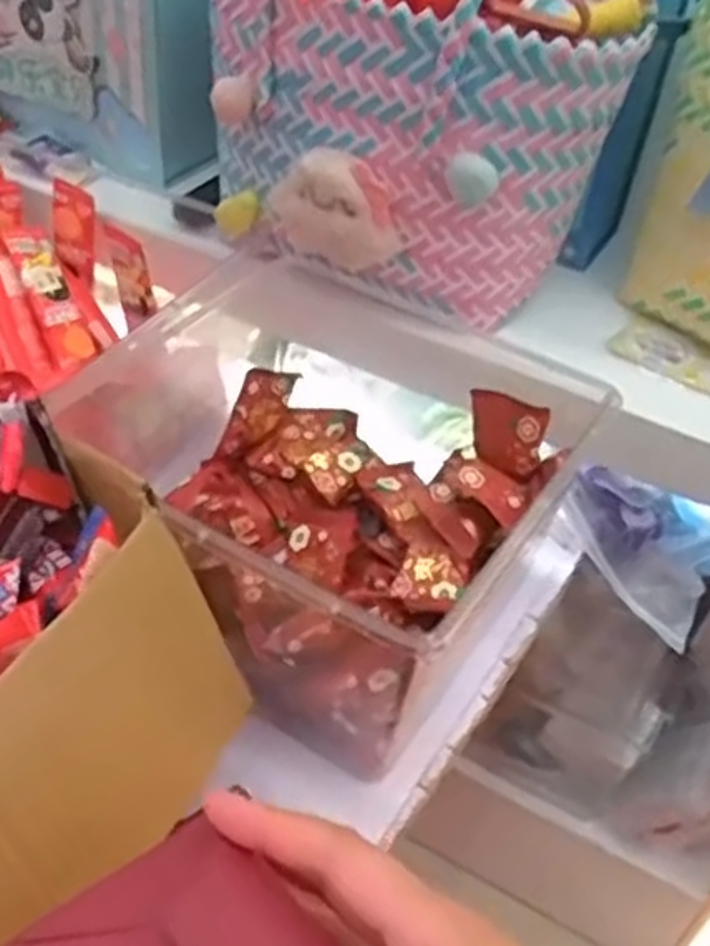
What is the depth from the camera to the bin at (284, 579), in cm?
62.9
